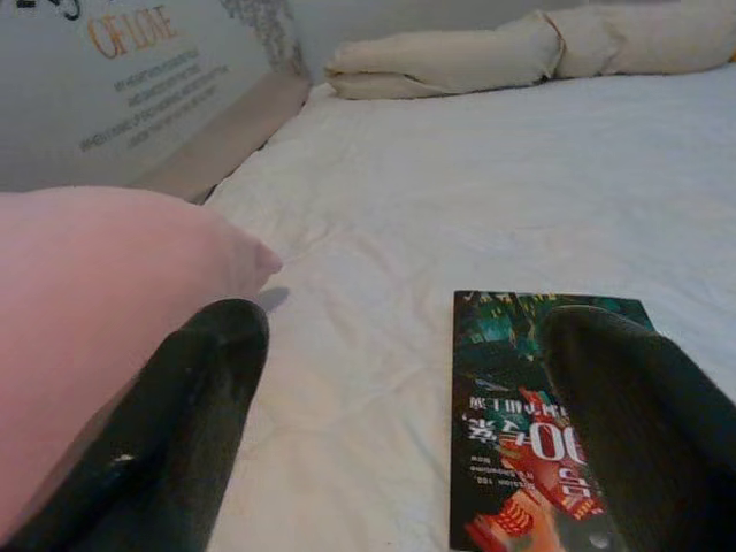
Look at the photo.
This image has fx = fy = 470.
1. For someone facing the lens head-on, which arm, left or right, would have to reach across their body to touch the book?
Right.
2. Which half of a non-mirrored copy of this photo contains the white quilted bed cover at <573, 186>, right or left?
Right.
